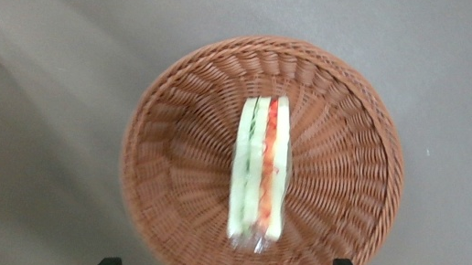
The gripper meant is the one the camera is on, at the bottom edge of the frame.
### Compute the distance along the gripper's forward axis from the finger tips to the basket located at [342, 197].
240 millimetres

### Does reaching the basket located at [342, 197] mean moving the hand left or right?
right

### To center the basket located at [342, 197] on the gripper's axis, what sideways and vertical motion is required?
112 millimetres to the right, 43 millimetres down

